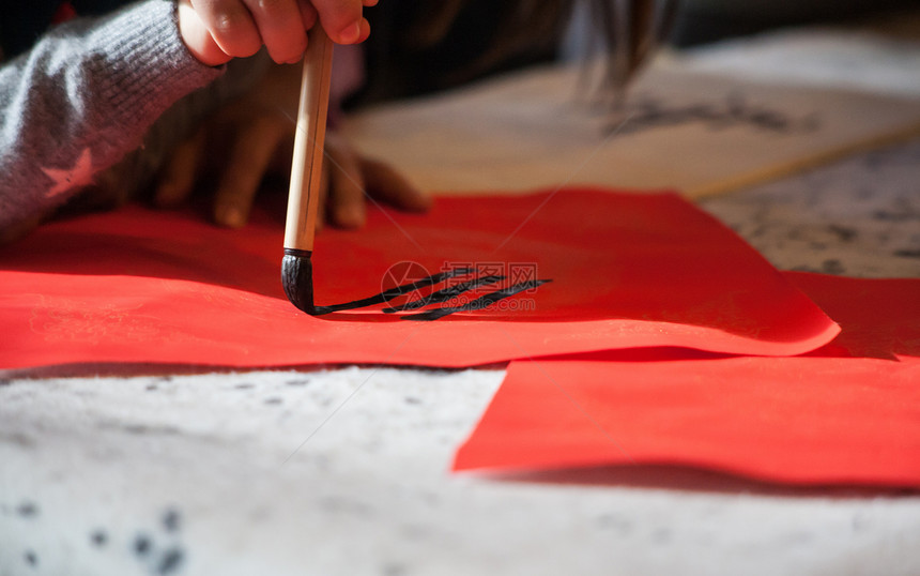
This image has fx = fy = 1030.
Ignore everything else; how wide is the ink-soaked brush bristles at <299, 278>? (Unit: cm) Number only.

1.5

Could you tell me the width of the calligraphy brush at <307, 172>? (Unit: cm) Number only.

1.3

how far is it the ink-soaked brush bristles at <299, 278> to the calligraphy brush at <307, 172>
(Unit: cm) Number only.

5.0

